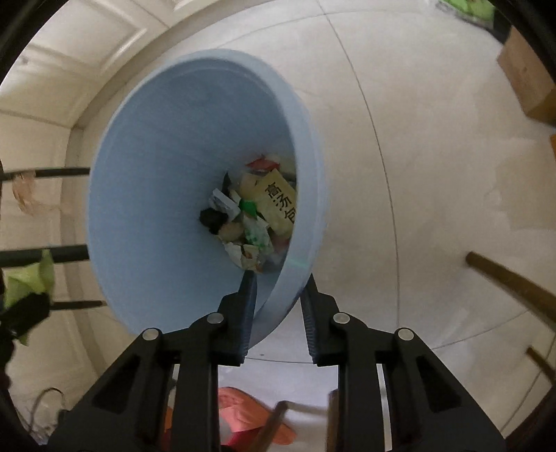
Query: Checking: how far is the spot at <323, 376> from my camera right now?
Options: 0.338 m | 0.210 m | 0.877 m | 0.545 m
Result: 0.338 m
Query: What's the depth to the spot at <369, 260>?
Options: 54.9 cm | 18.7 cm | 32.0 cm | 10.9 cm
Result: 32.0 cm
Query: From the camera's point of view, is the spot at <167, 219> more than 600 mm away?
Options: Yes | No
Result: No
